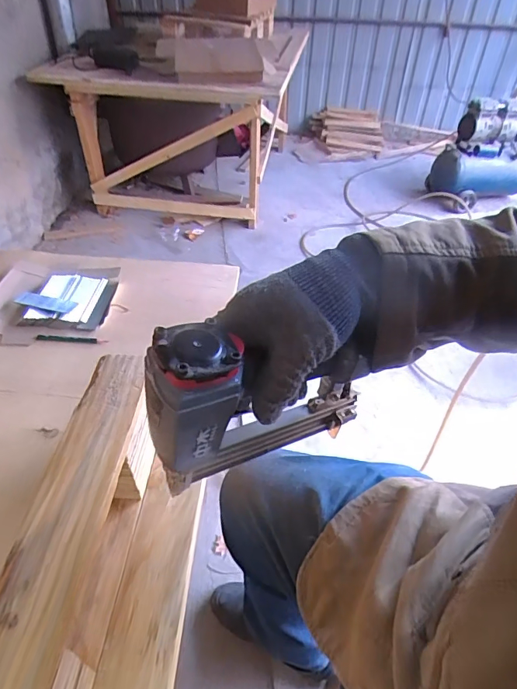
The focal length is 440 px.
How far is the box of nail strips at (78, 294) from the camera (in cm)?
71.3
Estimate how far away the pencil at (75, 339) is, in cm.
66.7
